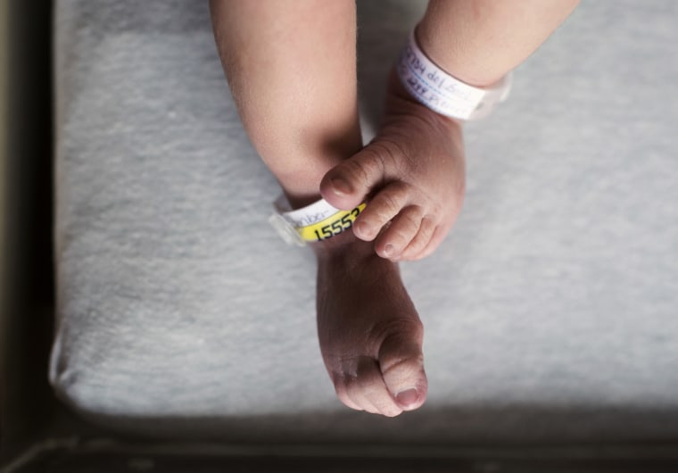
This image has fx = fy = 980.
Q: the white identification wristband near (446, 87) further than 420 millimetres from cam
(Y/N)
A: N.
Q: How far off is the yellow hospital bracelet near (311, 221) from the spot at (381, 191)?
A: 33 millimetres.
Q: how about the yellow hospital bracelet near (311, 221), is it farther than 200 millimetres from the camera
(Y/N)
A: Y.
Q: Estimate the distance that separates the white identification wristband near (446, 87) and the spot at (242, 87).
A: 73 millimetres.
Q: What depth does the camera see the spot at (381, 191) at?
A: 300 millimetres.
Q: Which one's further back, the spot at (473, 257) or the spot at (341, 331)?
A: The spot at (473, 257).
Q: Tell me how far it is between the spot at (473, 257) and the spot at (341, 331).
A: 73 millimetres.
